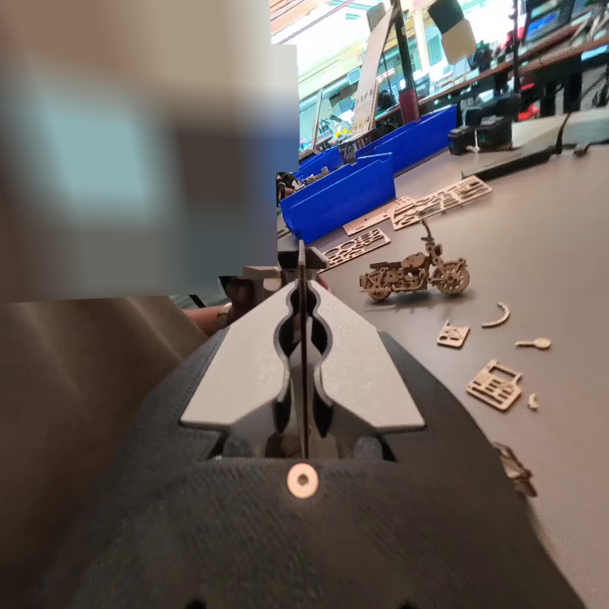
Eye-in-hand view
Guess how far the built wooden motorcycle located at (415,277) is from the lens. Round it. -> 0.31 meters
Does the blue bin located at (336,201) sit beyond the 0.4 meters mark from the camera? Answer yes or no. -> Yes
If I'm looking through this camera, how far away is the point at (220,574)? Round it. -> 0.04 meters
